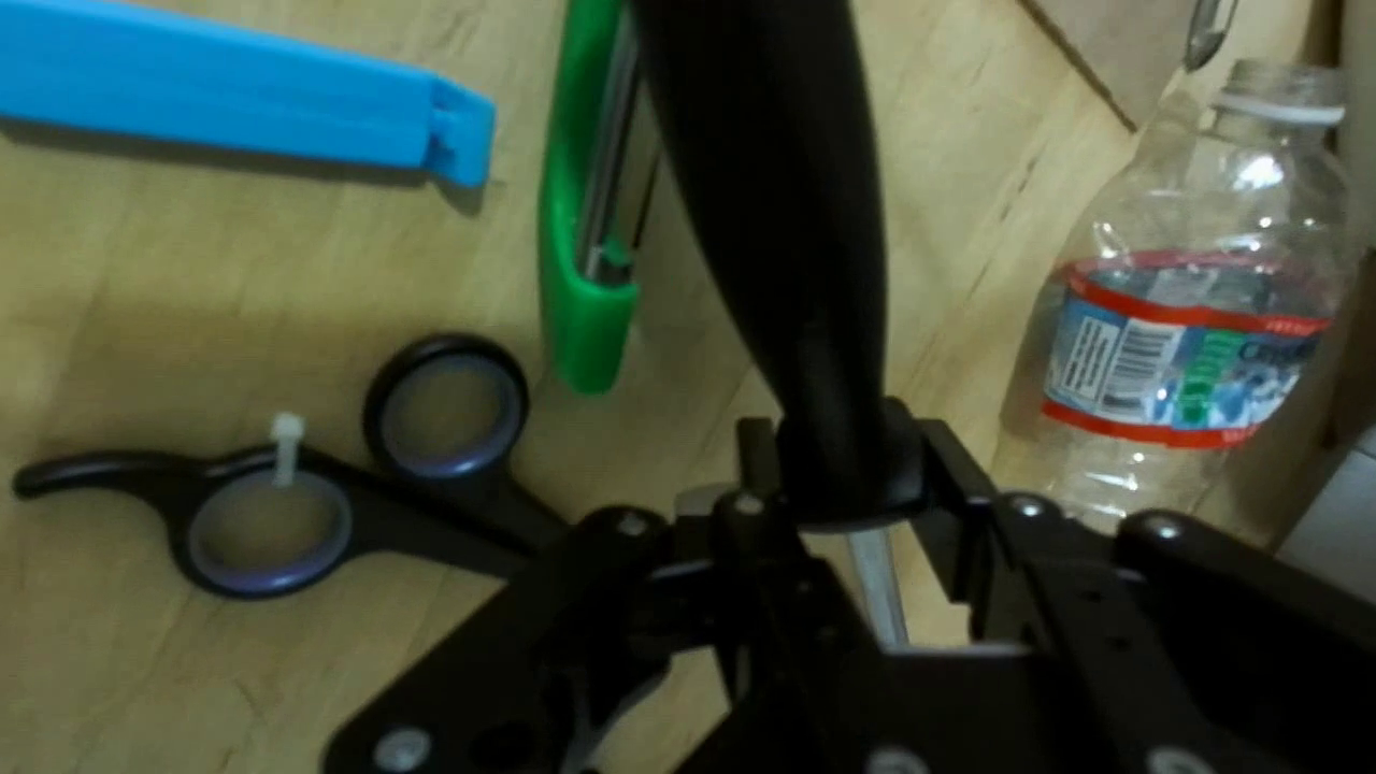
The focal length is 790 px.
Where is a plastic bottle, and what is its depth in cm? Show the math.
Location: (1206, 267)
Edge pixels: (1077, 225), (1308, 359)
Apparent size = √((1308 - 1077)² + (359 - 225)²) = 267 px
Physical size ≈ 6.9 cm
Depth = focal length × physical size / apparent size = 790 × 6.9 / 267 = 20.4 cm
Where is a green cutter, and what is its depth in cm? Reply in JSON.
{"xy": [589, 294], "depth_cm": 12.5}
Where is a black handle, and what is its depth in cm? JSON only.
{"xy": [753, 60], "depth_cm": 8.9}
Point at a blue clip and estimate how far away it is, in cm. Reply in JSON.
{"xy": [116, 68], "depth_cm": 9.2}
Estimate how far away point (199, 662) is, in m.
0.141
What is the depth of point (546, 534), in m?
0.164
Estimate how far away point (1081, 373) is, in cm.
21.4
